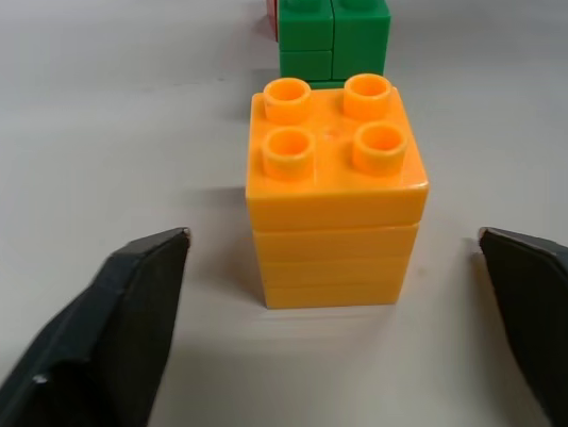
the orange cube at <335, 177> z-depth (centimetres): 7.2
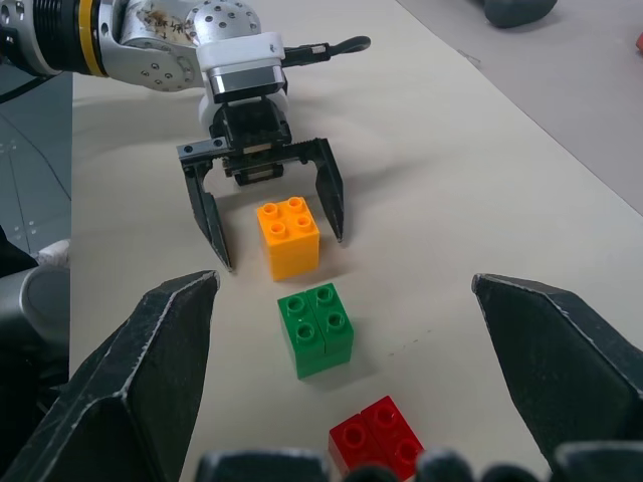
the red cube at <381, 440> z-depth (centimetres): 16.7
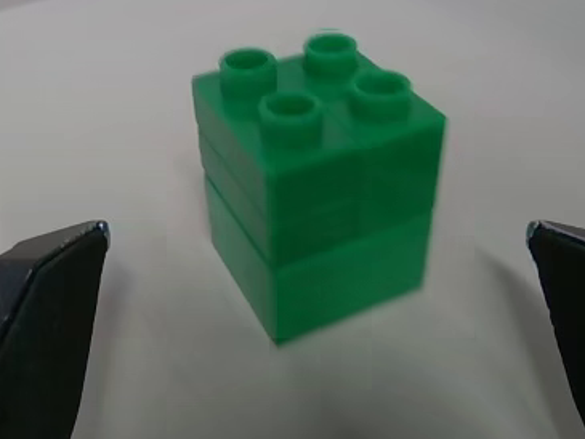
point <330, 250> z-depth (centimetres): 10.2
